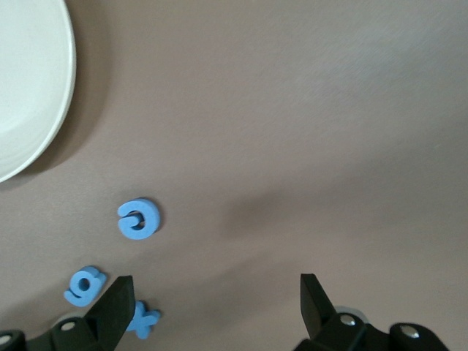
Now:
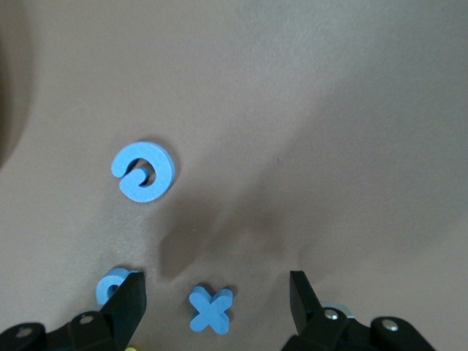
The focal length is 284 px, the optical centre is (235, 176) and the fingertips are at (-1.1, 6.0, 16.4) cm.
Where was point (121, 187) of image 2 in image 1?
[119, 223]
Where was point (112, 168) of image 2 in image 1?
[118, 210]
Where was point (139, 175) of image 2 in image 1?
[134, 220]
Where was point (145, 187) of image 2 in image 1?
[135, 230]
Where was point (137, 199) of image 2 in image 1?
[126, 235]
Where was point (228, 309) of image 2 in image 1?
[152, 325]
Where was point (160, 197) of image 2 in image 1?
[142, 239]
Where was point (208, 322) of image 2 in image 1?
[135, 328]
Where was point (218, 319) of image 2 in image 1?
[142, 328]
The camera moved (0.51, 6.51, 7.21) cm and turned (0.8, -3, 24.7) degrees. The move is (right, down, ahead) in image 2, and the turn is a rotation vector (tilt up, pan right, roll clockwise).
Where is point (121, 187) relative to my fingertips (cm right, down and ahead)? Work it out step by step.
Same point in image 1: (119, 223)
Lens distortion: small
Without the rotation = (119, 223) rotated by (-0.8, 3, -24.7) degrees = (166, 267)
Shift in y = 267 - 187 = 80 px
Pixels from centre = 267 - 176 = 91 px
Depth = (focal length * move down - pixels from centre * move ahead) / shift = (284 * 6.51 - 91 * 7.21) / 80 = (1848.84 - 656.11) / 80 = 1192.73 / 80 = 14.9 cm
Right of the camera = (x - centre x) * depth / focal length = (121 - 235) * 14.9 / 284 = -6.0 cm
Down from the camera = (y - centre y) * depth / focal length = (187 - 176) * 14.9 / 284 = 0.6 cm
Offset = (right, down, depth) - fingertips = (-6.0, 0.6, 14.9) - (-1.1, 6.0, 16.4) = (-4.9, -5.4, -1.5) cm
If I closed now, would that point be between the fingertips? no
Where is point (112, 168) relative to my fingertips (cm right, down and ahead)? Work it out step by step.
Same point in image 1: (118, 210)
Lens distortion: small
Without the rotation = (118, 210) rotated by (-0.8, 3, -24.7) degrees = (159, 255)
Shift in y = 255 - 168 = 87 px
Pixels from centre = 255 - 176 = 79 px
Depth = (focal length * move down - pixels from centre * move ahead) / shift = (284 * 6.51 - 79 * 7.21) / 87 = (1848.84 - 569.59) / 87 = 1279.25 / 87 = 14.7 cm
Right of the camera = (x - centre x) * depth / focal length = (112 - 235) * 14.7 / 284 = -6.4 cm
Down from the camera = (y - centre y) * depth / focal length = (168 - 176) * 14.7 / 284 = -0.4 cm
Offset = (right, down, depth) - fingertips = (-6.4, -0.4, 14.7) - (-1.1, 6.0, 16.4) = (-5.3, -6.4, -1.7) cm
If I closed now, would that point be between the fingertips? no
